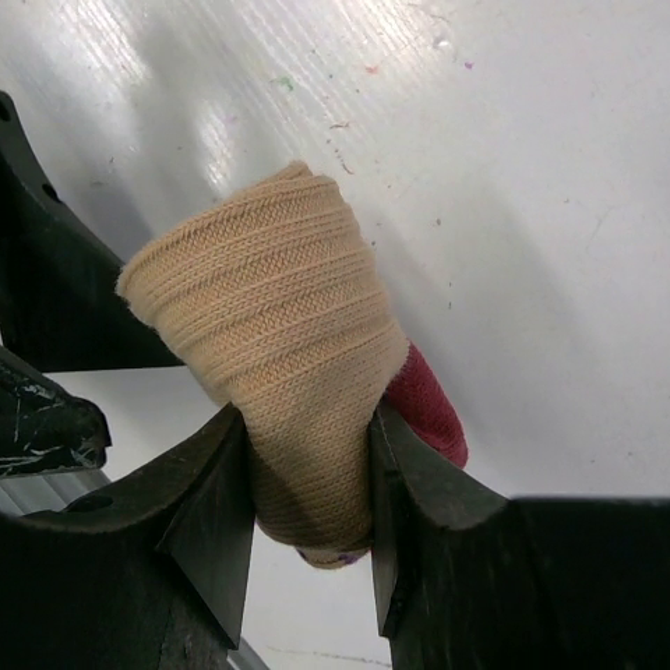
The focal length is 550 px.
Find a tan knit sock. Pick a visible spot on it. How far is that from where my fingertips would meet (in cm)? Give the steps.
Where the fingertips would meet: pixel (312, 400), depth ≈ 14.9 cm
Tan knit sock: pixel (263, 293), depth ≈ 10.9 cm
Forward = object depth - fingertip depth = 10.9 - 14.9 = -4.0 cm
Right of the fingertips ≈ -0.8 cm
Down from the fingertips ≈ -2.6 cm
Total distance = √(forward² + right² + down²) = √((-4.0)² + (-0.8)² + (-2.6)²) = 4.8 cm
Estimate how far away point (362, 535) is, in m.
0.121
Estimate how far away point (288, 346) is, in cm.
11.0
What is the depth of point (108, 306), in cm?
18.7
